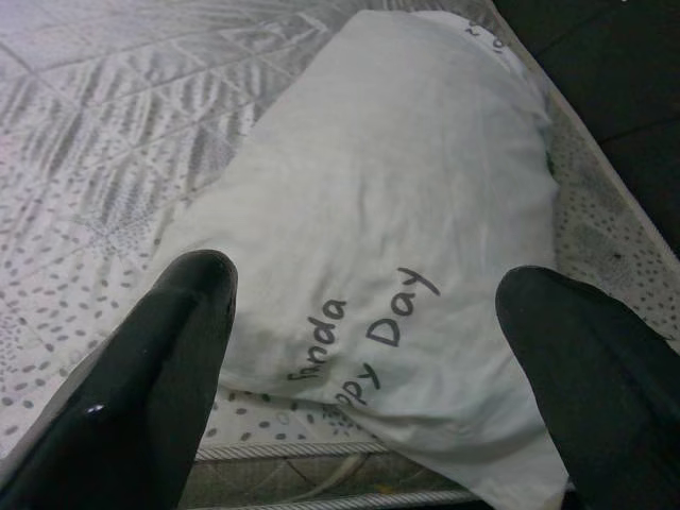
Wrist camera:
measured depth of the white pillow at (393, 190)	35.1 cm
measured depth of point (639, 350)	6.7 cm
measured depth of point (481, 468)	36.2 cm
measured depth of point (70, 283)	41.3 cm
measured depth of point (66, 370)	36.6 cm
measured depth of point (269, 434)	37.1 cm
